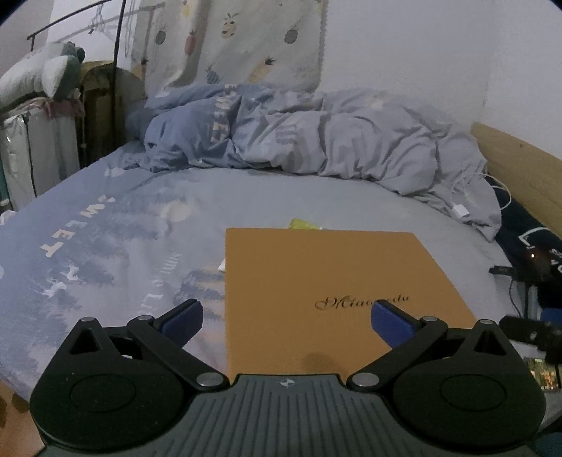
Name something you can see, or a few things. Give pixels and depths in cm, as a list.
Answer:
- bed (105,246): 42.7 cm

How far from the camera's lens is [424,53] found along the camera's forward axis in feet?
3.35

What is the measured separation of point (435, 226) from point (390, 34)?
108.2 cm

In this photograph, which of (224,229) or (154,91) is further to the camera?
(154,91)

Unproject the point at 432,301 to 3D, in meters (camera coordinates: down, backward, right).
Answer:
(0.072, -0.277, 0.171)

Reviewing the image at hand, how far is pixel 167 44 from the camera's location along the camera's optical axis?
1.03 metres

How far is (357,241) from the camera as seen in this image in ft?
1.16

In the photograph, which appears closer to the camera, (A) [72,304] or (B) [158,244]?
(A) [72,304]

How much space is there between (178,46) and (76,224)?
116.2cm

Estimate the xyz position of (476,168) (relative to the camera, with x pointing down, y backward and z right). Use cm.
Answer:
(-31.4, -89.8, 80.7)

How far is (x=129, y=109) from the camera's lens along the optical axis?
1203mm

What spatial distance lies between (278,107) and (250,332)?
1.12 meters

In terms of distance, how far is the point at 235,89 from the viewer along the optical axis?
110.3 cm

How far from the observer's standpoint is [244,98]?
943 millimetres

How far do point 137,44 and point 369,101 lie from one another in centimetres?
133.5

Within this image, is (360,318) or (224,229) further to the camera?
(224,229)

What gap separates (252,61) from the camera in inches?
43.91

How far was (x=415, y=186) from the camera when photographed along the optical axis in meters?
0.85
